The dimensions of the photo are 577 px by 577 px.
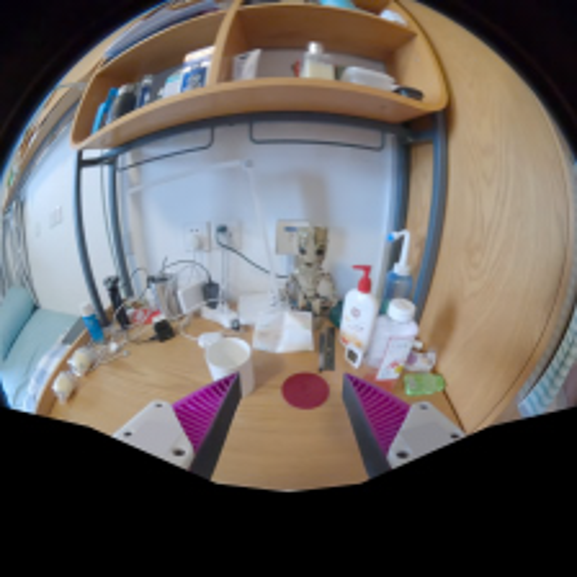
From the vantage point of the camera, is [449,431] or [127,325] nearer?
[449,431]

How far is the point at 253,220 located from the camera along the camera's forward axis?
0.572 m

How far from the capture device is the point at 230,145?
0.483m

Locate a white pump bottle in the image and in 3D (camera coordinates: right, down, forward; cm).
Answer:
(361, 305), at (13.8, 3.3, 41.4)

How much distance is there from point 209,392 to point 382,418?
0.096 m

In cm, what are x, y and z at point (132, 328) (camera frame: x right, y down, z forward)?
(-43.1, 11.2, 50.2)

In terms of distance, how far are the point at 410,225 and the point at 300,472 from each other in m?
0.586

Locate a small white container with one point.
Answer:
(230, 361)

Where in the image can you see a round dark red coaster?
[307,390]

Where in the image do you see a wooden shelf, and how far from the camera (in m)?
[258,99], 0.282 m

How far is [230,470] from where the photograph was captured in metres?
0.233

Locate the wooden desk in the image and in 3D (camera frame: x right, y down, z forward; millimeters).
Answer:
(289,444), at (1, 238, 281)

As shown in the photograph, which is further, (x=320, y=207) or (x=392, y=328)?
(x=320, y=207)

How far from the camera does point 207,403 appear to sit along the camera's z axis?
0.105 m

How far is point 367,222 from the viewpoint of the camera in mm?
580

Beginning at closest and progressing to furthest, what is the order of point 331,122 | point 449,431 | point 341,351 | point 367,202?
point 449,431, point 331,122, point 341,351, point 367,202

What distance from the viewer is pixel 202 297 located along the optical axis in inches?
21.95

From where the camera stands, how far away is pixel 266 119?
358 millimetres

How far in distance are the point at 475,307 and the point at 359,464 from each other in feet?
1.043

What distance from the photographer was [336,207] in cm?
56.2

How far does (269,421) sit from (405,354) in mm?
239

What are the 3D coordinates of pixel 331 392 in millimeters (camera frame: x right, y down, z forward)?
(76, 192, 376)
